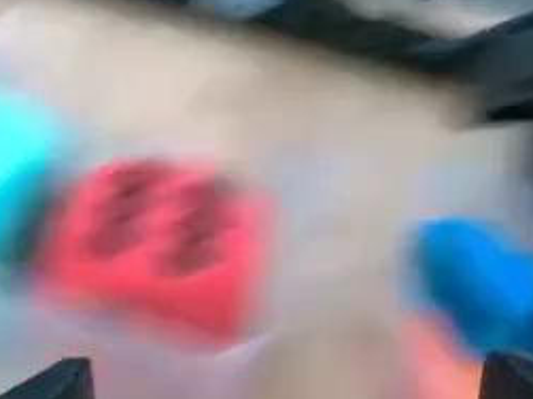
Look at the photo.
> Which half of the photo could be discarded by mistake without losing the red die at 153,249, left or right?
right
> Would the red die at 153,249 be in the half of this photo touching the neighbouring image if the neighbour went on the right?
no
